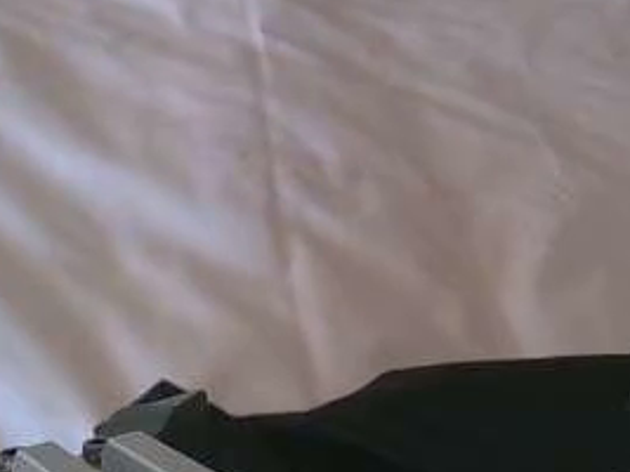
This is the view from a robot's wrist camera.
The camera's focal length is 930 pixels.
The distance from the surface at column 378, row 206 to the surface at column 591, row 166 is 16.3cm.
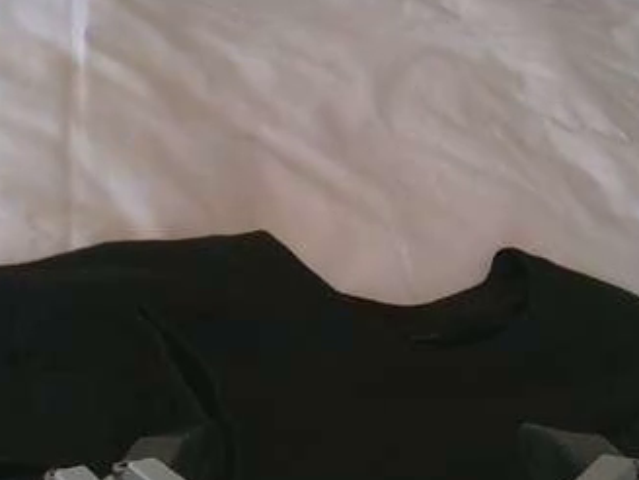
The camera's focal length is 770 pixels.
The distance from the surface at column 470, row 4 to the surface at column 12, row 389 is 68.7cm.
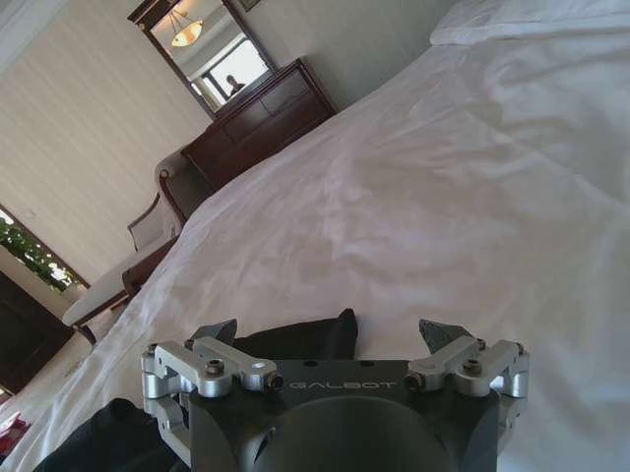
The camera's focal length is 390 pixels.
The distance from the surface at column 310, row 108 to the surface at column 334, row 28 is 73.4cm.
